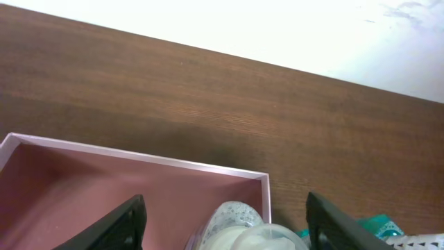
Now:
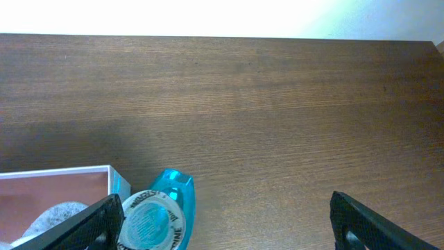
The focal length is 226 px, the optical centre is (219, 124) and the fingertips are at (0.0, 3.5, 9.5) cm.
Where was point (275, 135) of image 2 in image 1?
[368, 178]
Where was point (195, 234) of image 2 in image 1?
out of view
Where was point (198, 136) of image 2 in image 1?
[297, 163]
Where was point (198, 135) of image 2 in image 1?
[297, 163]
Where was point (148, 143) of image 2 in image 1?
[251, 160]
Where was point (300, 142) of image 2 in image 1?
[393, 192]
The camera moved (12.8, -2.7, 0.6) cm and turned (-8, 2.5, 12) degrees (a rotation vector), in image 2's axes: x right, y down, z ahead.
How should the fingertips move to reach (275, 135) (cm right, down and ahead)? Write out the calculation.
Match in image 1: (368, 178)
Lens distortion: small
Without the rotation = (368, 178) rotated by (8, -2.5, -12) degrees = (357, 115)
Parallax in x = 357 − 275 = 82 px
Pixels from centre = 357 − 219 = 138 px
Depth = (focal length × move right − pixels from centre × move ahead) / parallax = (226 × 12.8 − 138 × 0.6) / 82 = (2892.8 − 82.8) / 82 = 2810 / 82 = 34.3 cm
Right of the camera = (x − centre x) × depth / focal length = (275 − 219) × 34.3 / 226 = 8.5 cm
Down from the camera = (y − centre y) × depth / focal length = (135 − 124) × 34.3 / 226 = 1.7 cm
Offset = (right, down, depth) − fingertips = (8.5, 1.7, 34.3) − (0.0, 3.5, 9.5) = (8.5, -1.8, 24.8) cm
Between the fingers? no
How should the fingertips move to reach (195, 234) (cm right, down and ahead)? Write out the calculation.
Match in image 1: out of view, so can't triangulate
Depth by eye ≈ 25.9 cm
Right of the camera = (x − centre x) × depth / focal length = (195 − 219) × 25.9 / 226 = -2.8 cm
Down from the camera = (y − centre y) × depth / focal length = (234 − 124) × 25.9 / 226 = 12.6 cm
Offset = (right, down, depth) − fingertips = (-2.8, 12.6, 25.9) − (0.0, 3.5, 9.5) = (-2.8, 9.1, 16.4) cm
Between the fingers? no
